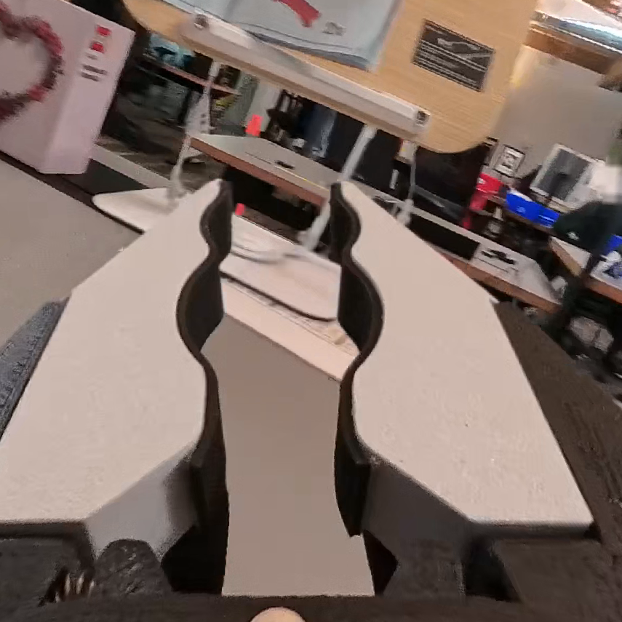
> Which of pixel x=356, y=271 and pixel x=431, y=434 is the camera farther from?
pixel x=356, y=271
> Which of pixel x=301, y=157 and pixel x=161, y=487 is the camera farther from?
pixel x=301, y=157
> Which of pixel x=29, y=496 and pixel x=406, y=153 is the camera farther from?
pixel x=406, y=153
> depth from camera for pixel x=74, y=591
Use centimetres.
~6.6cm
